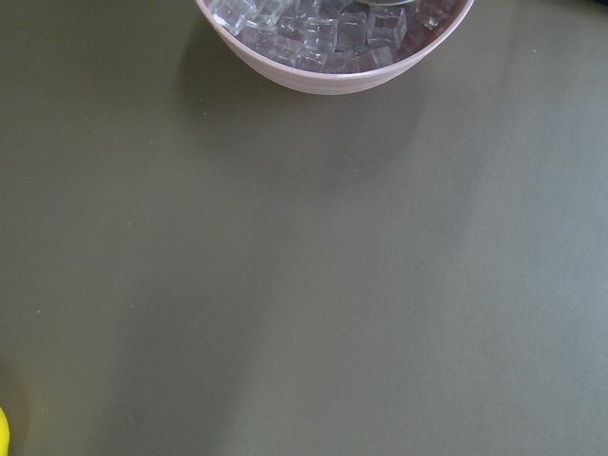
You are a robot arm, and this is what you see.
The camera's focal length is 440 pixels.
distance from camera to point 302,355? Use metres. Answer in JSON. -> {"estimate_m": 0.338}
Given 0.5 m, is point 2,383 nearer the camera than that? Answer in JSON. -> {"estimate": true}
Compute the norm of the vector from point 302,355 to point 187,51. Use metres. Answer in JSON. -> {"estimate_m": 0.265}
